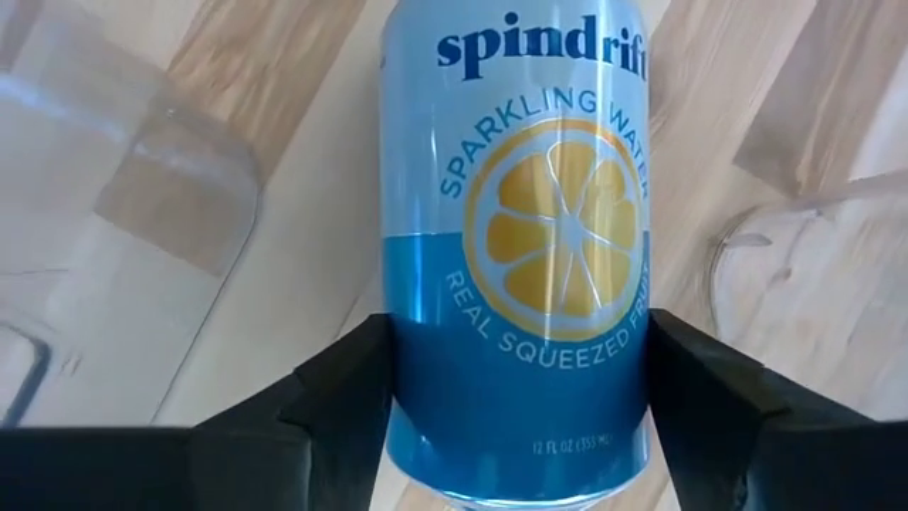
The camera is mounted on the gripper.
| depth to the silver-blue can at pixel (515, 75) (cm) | 8.1 |
